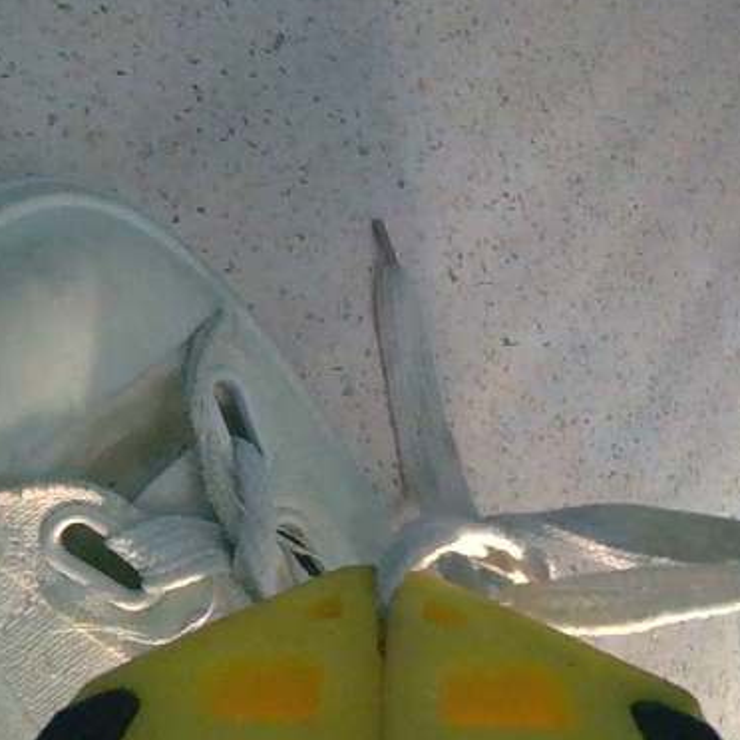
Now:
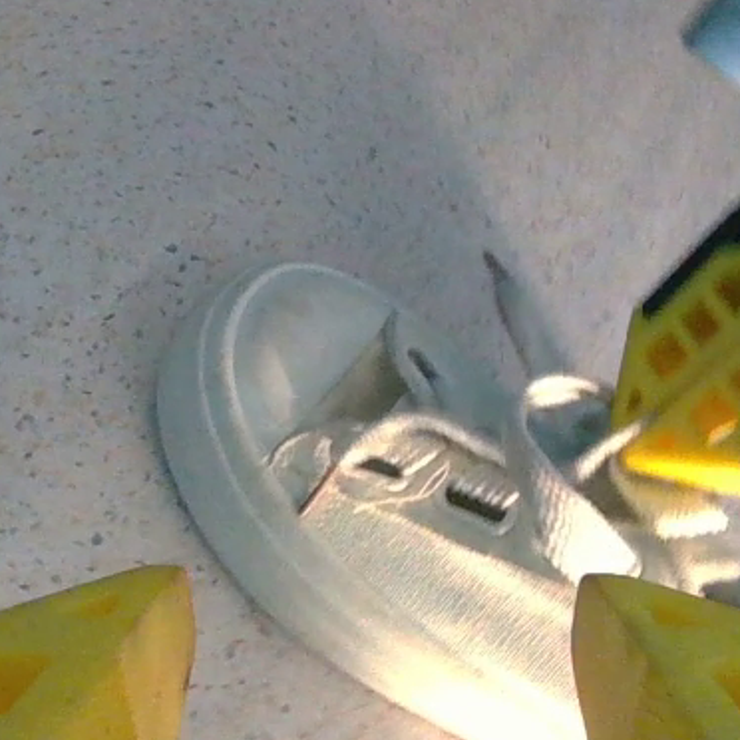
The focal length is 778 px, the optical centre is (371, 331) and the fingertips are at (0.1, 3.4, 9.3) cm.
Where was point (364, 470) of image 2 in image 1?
[88, 568]
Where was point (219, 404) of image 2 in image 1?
out of view
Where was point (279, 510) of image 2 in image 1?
out of view
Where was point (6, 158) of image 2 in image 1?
out of view
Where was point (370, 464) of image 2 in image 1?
[99, 560]
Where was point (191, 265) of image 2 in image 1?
out of view
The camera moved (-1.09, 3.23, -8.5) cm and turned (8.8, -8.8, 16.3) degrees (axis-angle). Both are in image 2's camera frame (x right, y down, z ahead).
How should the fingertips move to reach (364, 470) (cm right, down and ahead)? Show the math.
Same point in image 1: (88, 568)
Lens distortion: small
With the camera's turn undone = (88, 568) rotated by (-8.8, 8.8, -16.3) degrees = (298, 750)
Parallax in y = 750 − 470 = 280 px
Pixels from centre = 750 − 331 = 419 px
Depth = (focal length × move down − pixels from centre × move ahead) / parallax = (778 × 3.23 − 419 × (-8.5)) / 280 = (2512.94 − (-3561.5)) / 280 = 6074.44 / 280 = 21.7 cm
Right of the camera = (x − centre x) × depth / focal length = (364 − 371) × 21.7 / 778 = -0.2 cm
Down from the camera = (y − centre y) × depth / focal length = (470 − 331) × 21.7 / 778 = 3.9 cm
From the fingertips = (right, down, depth) − fingertips = (-0.2, 3.9, 21.7) − (0.1, 3.4, 9.3) = (-0.3, 0.5, 12.4) cm
Would the fingertips close on that exact spot? no
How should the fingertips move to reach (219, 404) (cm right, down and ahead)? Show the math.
Same point in image 1: out of view, so can't triangulate
Depth by eye ≈ 22.1 cm
Right of the camera = (x − centre x) × depth / focal length = (219 − 371) × 22.1 / 778 = -4.3 cm
Down from the camera = (y − centre y) × depth / focal length = (404 − 331) × 22.1 / 778 = 2.1 cm
From the fingertips = (right, down, depth) − fingertips = (-4.3, 2.1, 22.1) − (0.1, 3.4, 9.3) = (-4.4, -1.3, 12.8) cm
Would the fingertips close on that exact spot? no
